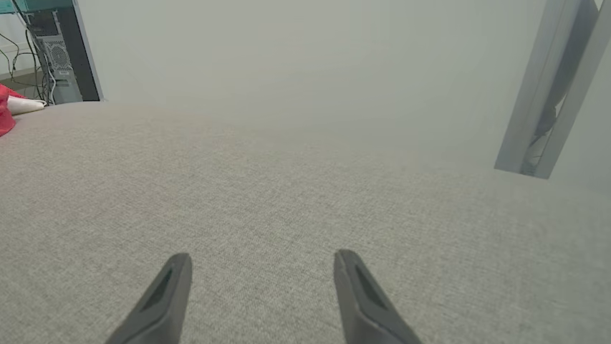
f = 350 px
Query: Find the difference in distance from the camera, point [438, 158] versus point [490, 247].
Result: 110 millimeters
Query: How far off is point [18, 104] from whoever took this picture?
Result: 405 millimeters
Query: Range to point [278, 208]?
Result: 191 millimeters
